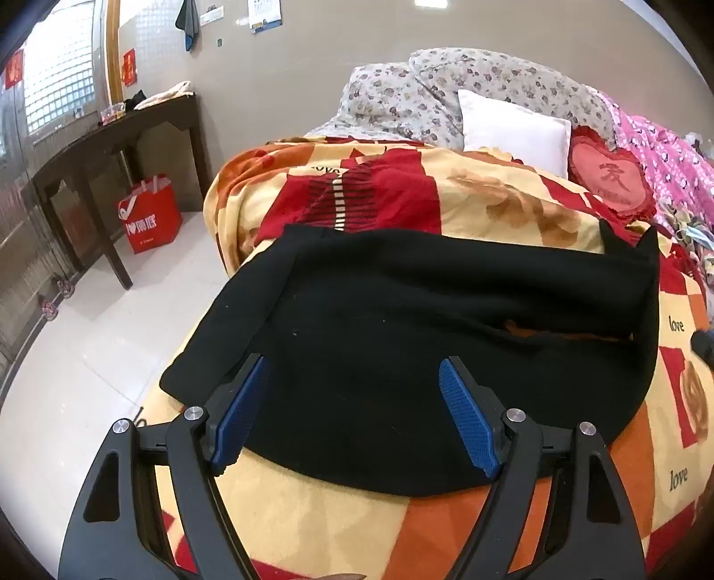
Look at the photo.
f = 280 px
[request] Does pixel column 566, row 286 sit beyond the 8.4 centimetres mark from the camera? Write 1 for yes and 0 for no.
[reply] 1
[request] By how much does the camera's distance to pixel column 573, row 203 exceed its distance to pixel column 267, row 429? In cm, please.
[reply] approx. 22.0 centimetres
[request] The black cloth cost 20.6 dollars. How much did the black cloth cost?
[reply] The black cloth cost 20.6 dollars.
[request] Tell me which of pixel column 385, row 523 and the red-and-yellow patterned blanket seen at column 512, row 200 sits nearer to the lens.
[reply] pixel column 385, row 523
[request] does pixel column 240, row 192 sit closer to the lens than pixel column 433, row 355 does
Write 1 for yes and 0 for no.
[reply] 0
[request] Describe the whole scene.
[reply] A piece of black fabric is spread out on a bed covered with a patterned blanket, with pillows and other bedding behind it. To the left are a pale tiled floor, a dark wooden table and a red bag beneath it. The two fingers of a gripper with blue pads reach in from the bottom of the view.
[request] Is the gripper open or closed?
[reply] It is open.
